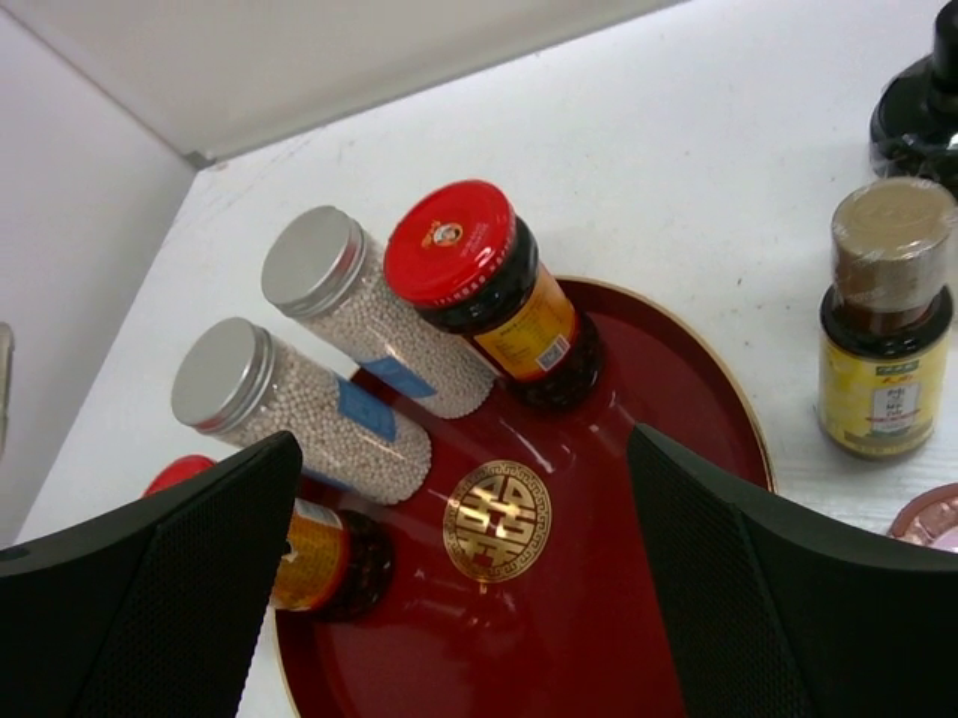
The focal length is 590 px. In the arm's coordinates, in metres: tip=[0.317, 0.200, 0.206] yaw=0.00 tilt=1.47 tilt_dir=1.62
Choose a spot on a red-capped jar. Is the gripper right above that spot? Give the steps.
Red-capped jar: at (449, 247)
Spot straight below the gripper: (662, 583)
Gap right in the image ≈ -0.032 m
Gap up in the image ≈ 0.118 m
Image right, in the arm's axes = (cos(yaw), sin(yaw)) = (cos(0.00), sin(0.00)) = (1.000, 0.000)
Image up, in the arm's axes = (-sin(yaw), cos(yaw)) = (0.000, 1.000)
Move = gap right × image right + gap up × image up = -0.032 × (1.000, 0.000) + 0.118 × (0.000, 1.000) = (-0.032, 0.118) m
New position = tip + move = (0.317, 0.200) + (-0.032, 0.118) = (0.285, 0.318) m
Distance to move = √((-0.032)² + 0.118²) = 0.122 m
Lined up (within 0.02 m)? 0.122 ≥ 0.02, so no
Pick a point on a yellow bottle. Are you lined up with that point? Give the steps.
Yellow bottle: at (888, 338)
Spot straight below the gripper: (662, 583)
Gap right in the image ≈ 0.109 m
Gap up in the image ≈ 0.039 m
Image right, in the arm's axes = (cos(yaw), sin(yaw)) = (cos(0.00), sin(0.00)) = (1.000, 0.000)
Image up, in the arm's axes = (-sin(yaw), cos(yaw)) = (0.000, 1.000)
Move = gap right × image right + gap up × image up = 0.109 × (1.000, 0.000) + 0.039 × (0.000, 1.000) = (0.109, 0.039) m
New position = tip + move = (0.317, 0.200) + (0.109, 0.039) = (0.426, 0.239) m
Distance to move = √(0.109² + 0.039²) = 0.116 m
Lined up (within 0.02 m)? 0.116 ≥ 0.02, so no
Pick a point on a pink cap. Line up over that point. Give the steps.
Pink cap: at (931, 524)
Spot straight below the gripper: (662, 583)
Gap right in the image ≈ 0.100 m
Gap up in the image ≈ -0.017 m, after correcting for the viewing angle (in raw pixels, the point is above the landing spot)
Image right, in the arm's axes = (cos(yaw), sin(yaw)) = (cos(0.00), sin(0.00)) = (1.000, 0.000)
Image up, in the arm's axes = (-sin(yaw), cos(yaw)) = (0.000, 1.000)
Move = gap right × image right + gap up × image up = 0.100 × (1.000, 0.000) + (-0.017) × (0.000, 1.000) = (0.100, -0.017) m
New position = tip + move = (0.317, 0.200) + (0.100, -0.017) = (0.417, 0.183) m
Distance to move = √(0.100² + (-0.017)²) = 0.101 m
Already lined up (within 0.02 m)? 0.101 ≥ 0.02, so no
